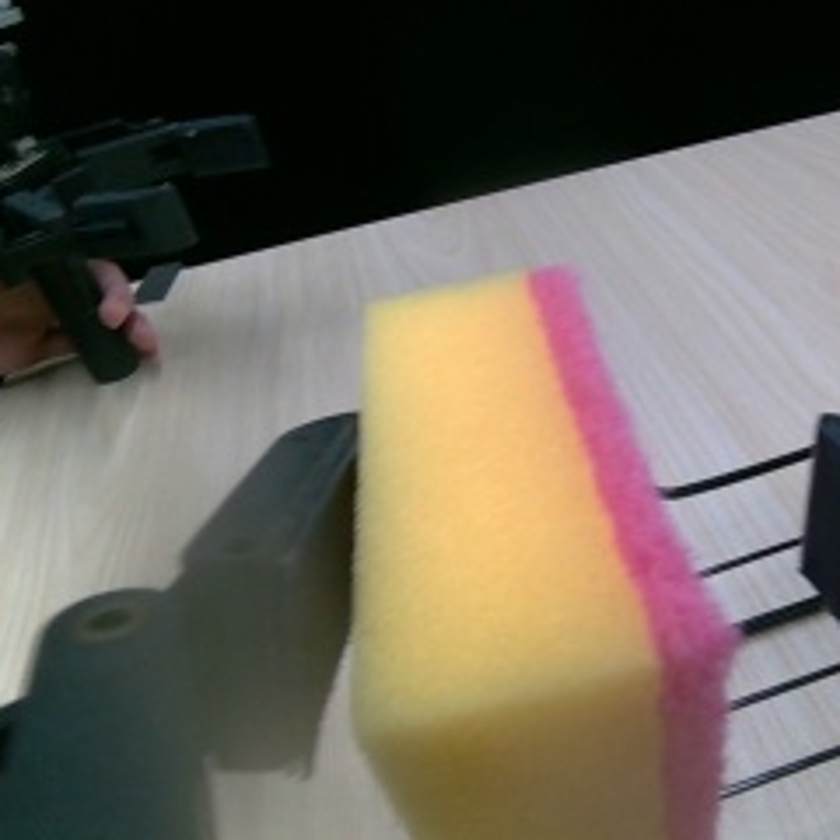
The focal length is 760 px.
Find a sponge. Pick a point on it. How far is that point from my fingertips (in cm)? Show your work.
Where the fingertips would meet: at (580, 463), depth ≈ 11.2 cm
Sponge: at (544, 638), depth ≈ 5.2 cm
Forward = object depth - fingertip depth = 5.2 - 11.2 = -6.0 cm
Right of the fingertips ≈ -0.7 cm
Down from the fingertips ≈ 0.9 cm
Total distance = √(forward² + right² + down²) = √((-6.0)² + (-0.7)² + 0.9²) = 6.1 cm
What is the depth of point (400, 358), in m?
0.083
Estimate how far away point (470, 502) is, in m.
0.063
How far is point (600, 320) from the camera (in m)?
0.359
